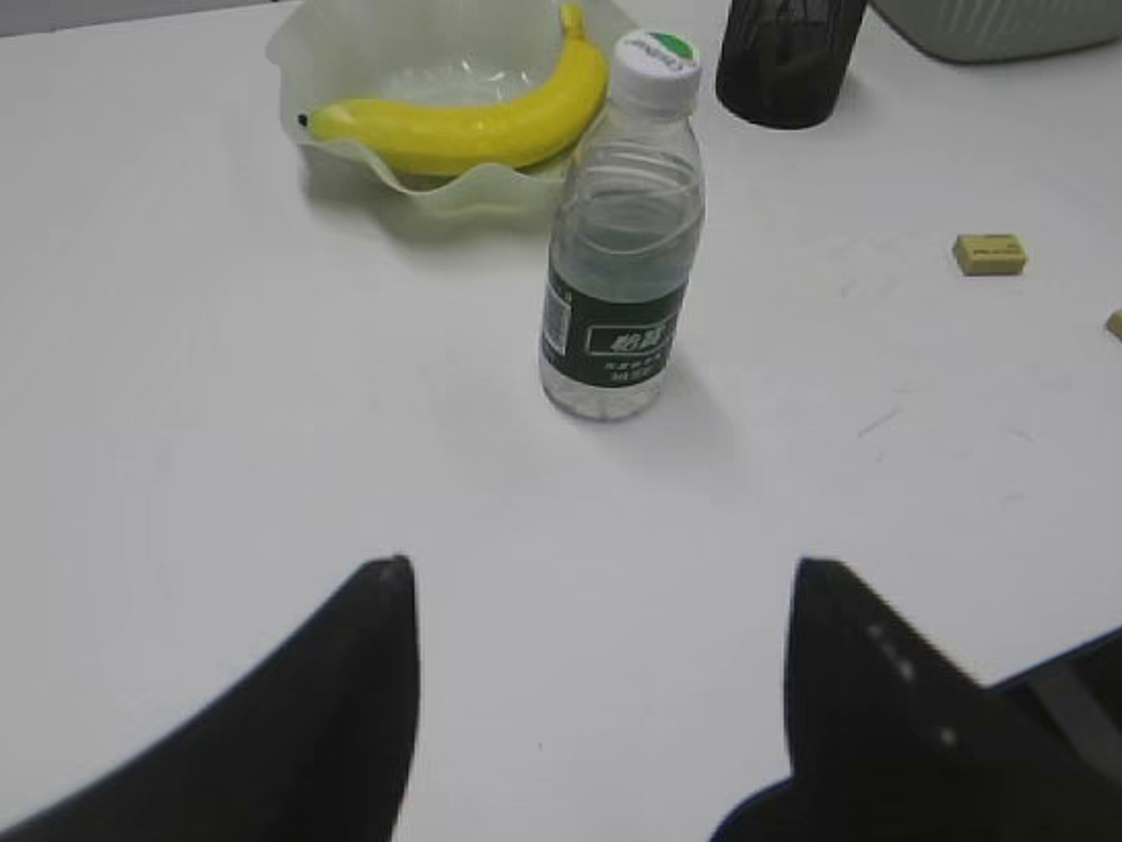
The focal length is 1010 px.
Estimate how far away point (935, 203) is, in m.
0.580
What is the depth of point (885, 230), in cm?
56.0
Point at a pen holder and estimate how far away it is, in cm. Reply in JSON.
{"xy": [795, 15], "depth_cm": 56.9}
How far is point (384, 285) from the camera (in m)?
0.499
